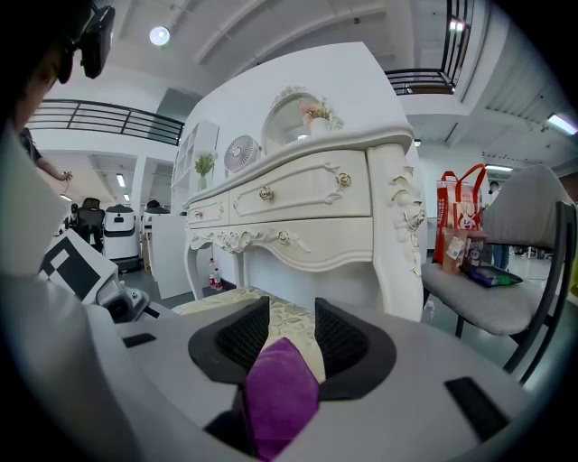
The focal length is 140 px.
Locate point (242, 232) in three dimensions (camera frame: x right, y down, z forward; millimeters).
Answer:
(-141, 1, 379)

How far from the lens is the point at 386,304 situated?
0.176 metres

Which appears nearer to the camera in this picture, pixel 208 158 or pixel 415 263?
pixel 415 263

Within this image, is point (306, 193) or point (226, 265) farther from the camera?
point (226, 265)

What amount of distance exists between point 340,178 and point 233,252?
377 mm

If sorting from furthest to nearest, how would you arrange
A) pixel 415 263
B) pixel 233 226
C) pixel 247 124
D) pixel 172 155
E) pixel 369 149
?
pixel 172 155 > pixel 247 124 > pixel 233 226 > pixel 369 149 > pixel 415 263

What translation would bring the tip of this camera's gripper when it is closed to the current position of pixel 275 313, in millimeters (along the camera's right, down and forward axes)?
(-25, 106, 135)

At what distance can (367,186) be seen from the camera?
20.8cm

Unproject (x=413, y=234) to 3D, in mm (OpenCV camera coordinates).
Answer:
(185, 3, 167)

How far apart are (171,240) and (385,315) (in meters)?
1.589

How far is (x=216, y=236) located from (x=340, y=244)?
437 millimetres

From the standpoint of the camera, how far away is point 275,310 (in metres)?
0.251

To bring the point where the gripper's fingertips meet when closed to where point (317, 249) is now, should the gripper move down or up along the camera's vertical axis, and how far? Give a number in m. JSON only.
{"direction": "up", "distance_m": 0.022}

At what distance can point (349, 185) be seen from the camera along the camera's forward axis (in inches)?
8.32

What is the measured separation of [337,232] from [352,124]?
667mm

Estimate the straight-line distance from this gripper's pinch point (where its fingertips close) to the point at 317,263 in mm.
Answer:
138

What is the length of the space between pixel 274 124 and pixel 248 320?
114.9 centimetres

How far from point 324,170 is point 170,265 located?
1546 millimetres

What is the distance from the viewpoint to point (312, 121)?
1.410 ft

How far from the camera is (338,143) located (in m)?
0.207

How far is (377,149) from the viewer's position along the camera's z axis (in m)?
0.190

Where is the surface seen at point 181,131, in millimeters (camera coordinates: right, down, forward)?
(-3168, -2922, 2758)

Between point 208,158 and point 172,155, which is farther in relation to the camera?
point 172,155

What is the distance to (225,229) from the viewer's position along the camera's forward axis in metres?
0.437

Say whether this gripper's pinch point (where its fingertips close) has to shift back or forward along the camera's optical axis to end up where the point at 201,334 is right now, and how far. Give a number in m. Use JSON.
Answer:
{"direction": "back", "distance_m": 0.062}

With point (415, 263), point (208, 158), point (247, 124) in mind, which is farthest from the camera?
point (247, 124)

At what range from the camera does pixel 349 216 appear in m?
0.215
